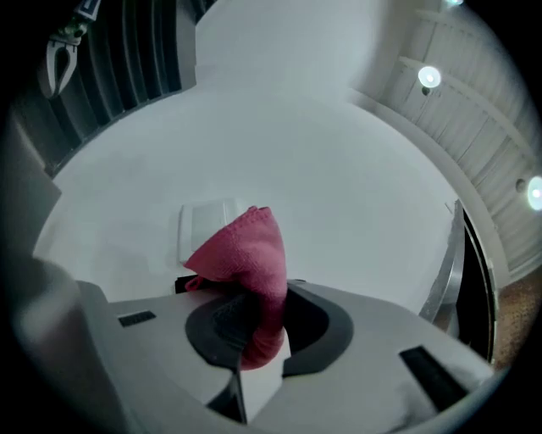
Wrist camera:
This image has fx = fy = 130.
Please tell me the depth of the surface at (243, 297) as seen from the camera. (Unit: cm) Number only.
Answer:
6.7
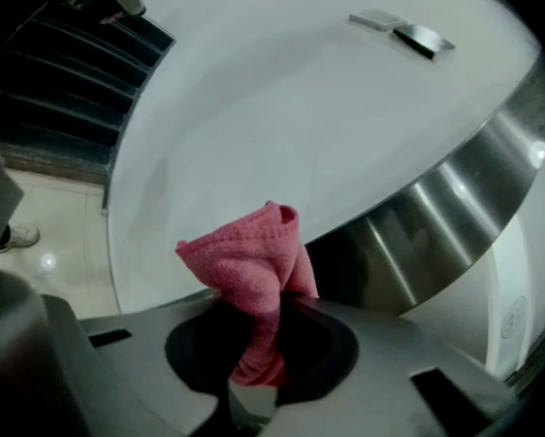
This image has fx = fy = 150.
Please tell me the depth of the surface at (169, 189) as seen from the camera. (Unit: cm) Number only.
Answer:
23.9
